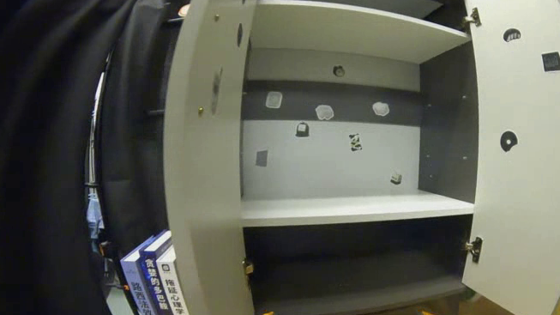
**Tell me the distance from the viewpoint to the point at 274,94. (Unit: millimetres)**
686 mm

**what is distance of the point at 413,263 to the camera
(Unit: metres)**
0.57 m

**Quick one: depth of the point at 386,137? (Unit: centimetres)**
70 cm

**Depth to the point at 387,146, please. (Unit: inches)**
27 in

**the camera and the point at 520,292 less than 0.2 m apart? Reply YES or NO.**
NO

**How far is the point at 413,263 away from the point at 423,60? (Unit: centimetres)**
63 cm

